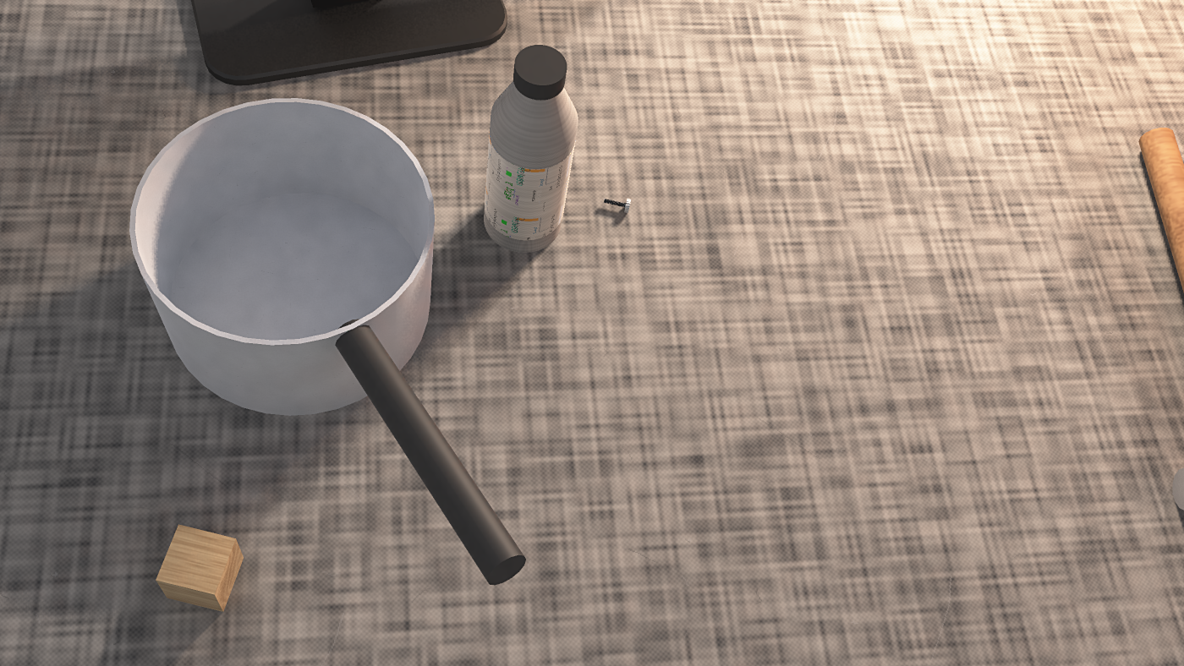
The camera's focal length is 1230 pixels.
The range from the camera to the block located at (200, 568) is 66.1 cm.
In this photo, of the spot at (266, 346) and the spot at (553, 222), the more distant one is the spot at (553, 222).
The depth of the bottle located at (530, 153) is 72.6 cm.
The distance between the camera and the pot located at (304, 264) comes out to 79.2 cm.
